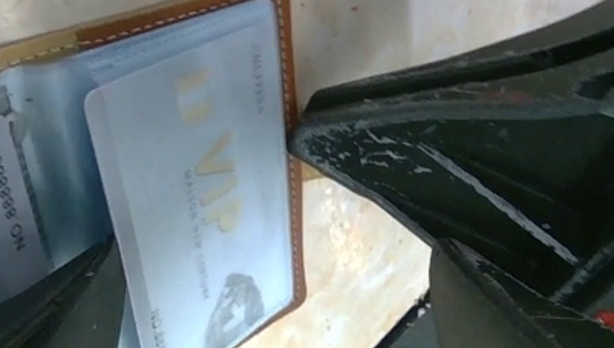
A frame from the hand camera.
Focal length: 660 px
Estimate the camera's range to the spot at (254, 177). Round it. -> Maybe 7 in.
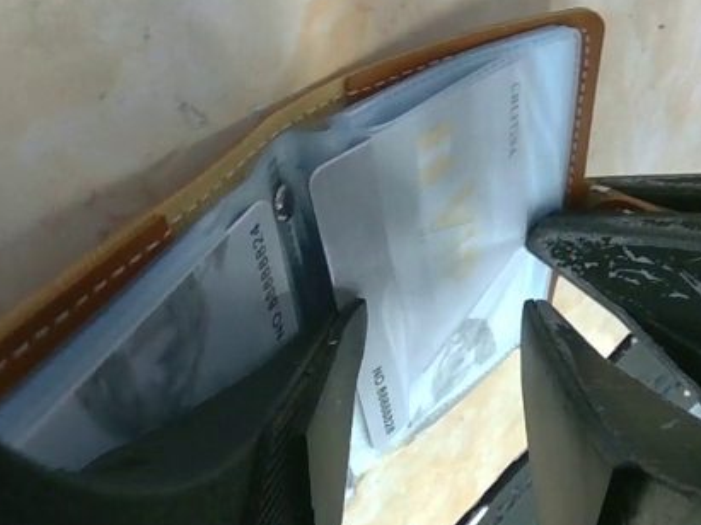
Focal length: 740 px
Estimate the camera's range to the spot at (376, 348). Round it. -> Maybe 6 in.
